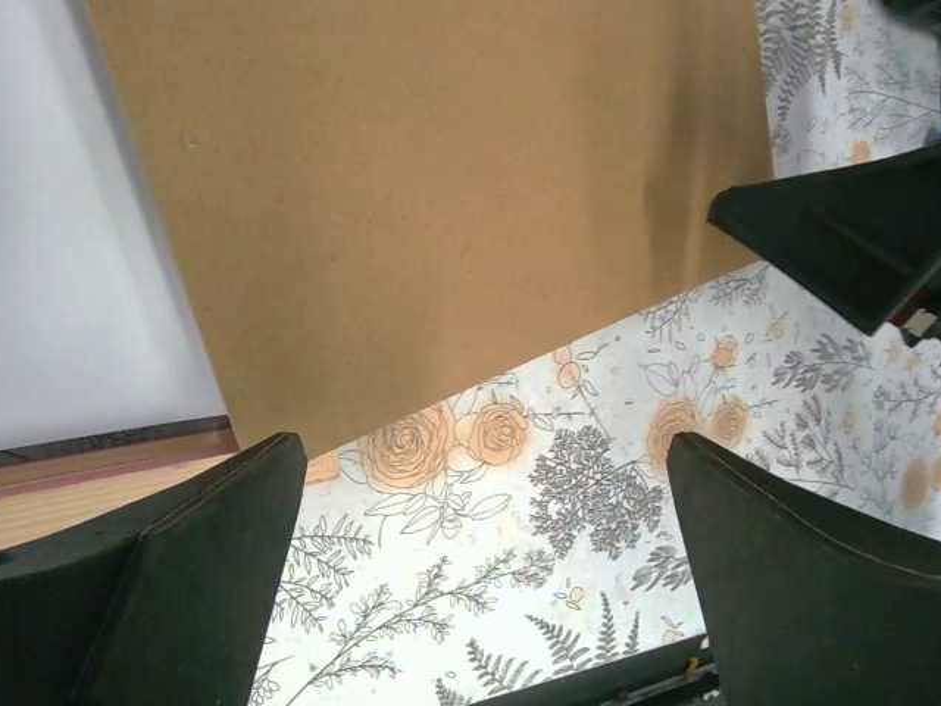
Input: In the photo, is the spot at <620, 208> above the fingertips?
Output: yes
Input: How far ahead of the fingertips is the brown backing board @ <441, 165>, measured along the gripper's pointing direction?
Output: 4.5in
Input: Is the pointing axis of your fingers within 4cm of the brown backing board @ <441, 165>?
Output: yes
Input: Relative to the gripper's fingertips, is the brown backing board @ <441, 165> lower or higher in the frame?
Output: higher
